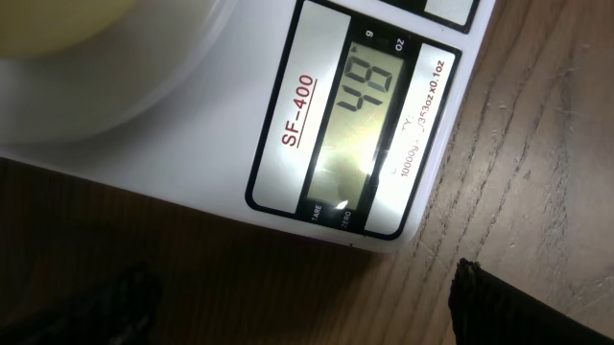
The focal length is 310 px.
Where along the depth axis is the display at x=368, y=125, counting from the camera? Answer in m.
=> 0.102
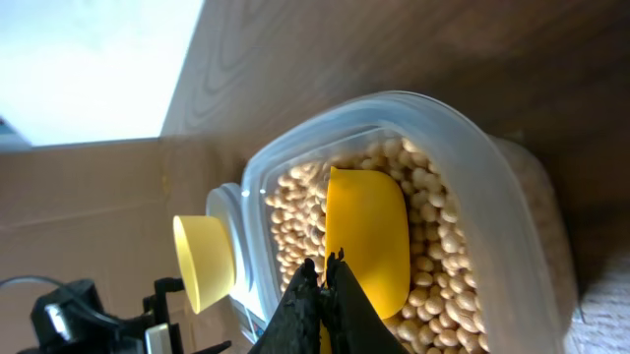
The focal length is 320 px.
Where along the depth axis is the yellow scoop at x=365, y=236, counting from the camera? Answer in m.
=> 0.111
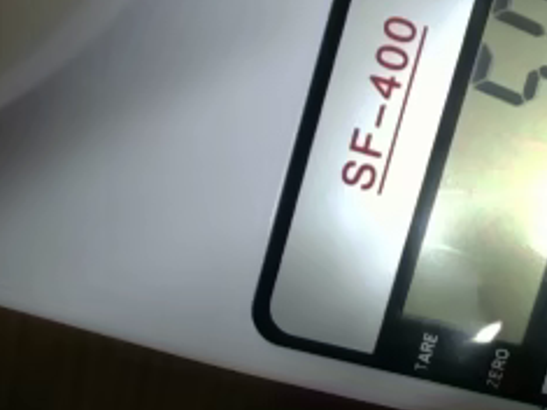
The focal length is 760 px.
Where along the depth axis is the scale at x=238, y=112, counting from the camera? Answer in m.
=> 0.099
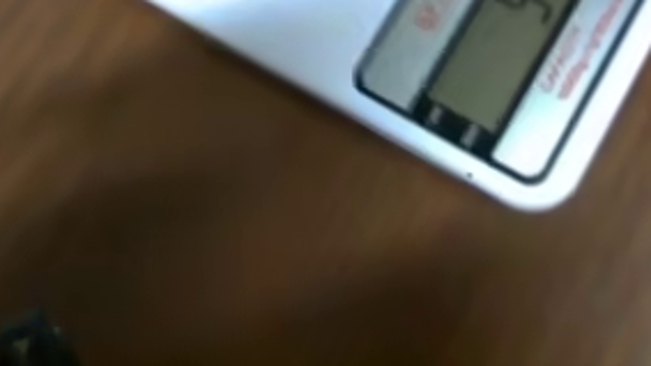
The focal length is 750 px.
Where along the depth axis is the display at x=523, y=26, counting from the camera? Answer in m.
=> 0.185
